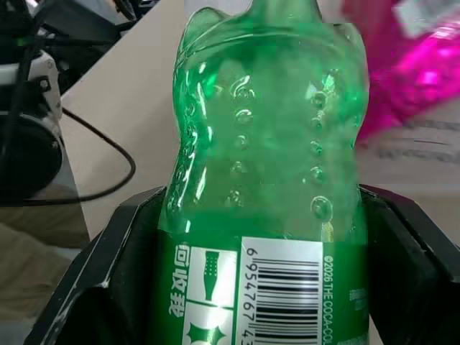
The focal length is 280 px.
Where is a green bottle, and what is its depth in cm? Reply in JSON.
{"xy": [264, 233], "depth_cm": 6.0}
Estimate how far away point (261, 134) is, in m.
0.067
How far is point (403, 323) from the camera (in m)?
0.059
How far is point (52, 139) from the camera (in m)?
0.198
